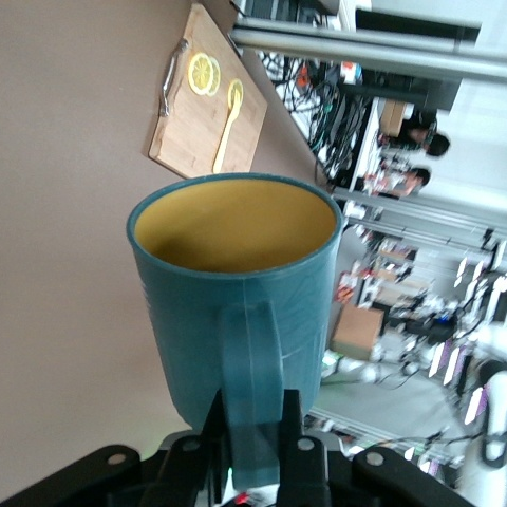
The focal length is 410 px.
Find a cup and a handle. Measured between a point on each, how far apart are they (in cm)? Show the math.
Cup: pixel (233, 248), depth ≈ 19.5 cm
Handle: pixel (252, 391), depth ≈ 11.7 cm
Gap across the image ≈ 4.5 cm
Depth gap = 19.5 − 11.7 = 7.8 cm
Distance = √(gap across the image² + depth gap²) = √(4.5² + 7.8²) = 9.0 cm
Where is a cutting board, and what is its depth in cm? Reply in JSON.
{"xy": [187, 136], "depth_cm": 64.9}
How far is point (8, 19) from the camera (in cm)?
36.6
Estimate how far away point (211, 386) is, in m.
0.150
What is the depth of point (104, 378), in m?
0.636
